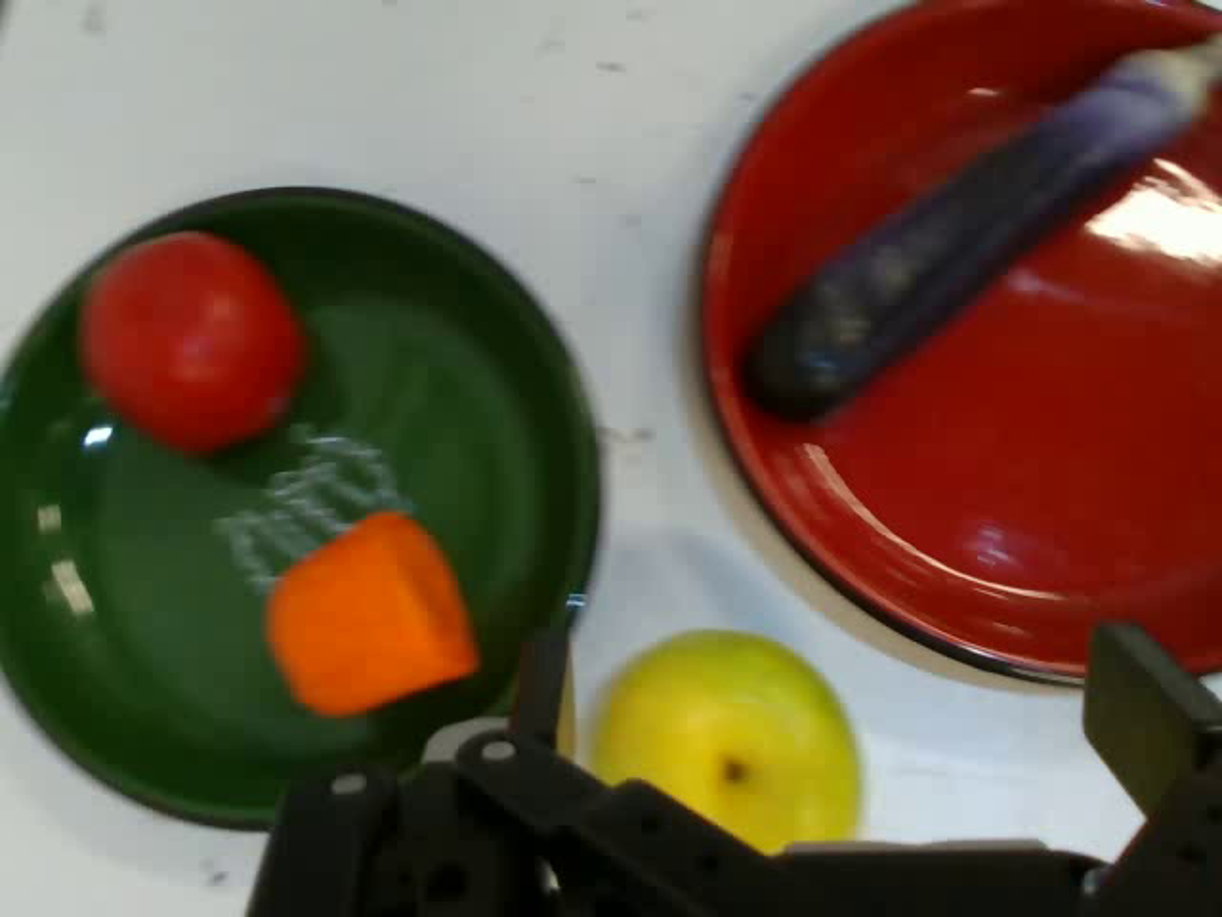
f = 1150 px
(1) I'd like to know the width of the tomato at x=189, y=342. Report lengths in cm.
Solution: 6.9
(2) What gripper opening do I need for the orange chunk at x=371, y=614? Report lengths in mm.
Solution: 65
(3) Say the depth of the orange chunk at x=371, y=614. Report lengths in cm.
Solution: 35.3
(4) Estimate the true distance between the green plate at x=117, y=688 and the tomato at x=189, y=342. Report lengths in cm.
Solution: 12.5
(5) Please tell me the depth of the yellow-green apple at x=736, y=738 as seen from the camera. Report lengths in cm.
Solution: 33.8
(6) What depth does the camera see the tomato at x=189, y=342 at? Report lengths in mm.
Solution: 373
